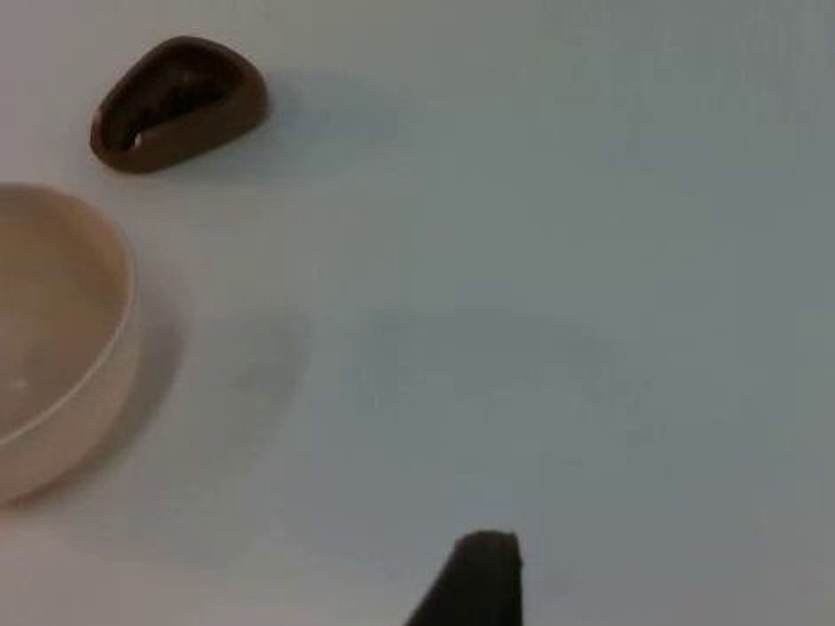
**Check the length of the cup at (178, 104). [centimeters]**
roughly 9.1 centimeters

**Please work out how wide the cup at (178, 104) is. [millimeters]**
roughly 61 millimeters

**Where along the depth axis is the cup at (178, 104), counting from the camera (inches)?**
roughly 22.7 inches

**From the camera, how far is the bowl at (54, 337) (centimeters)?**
roughly 49.6 centimeters

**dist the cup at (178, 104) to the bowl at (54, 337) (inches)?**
roughly 5.8 inches

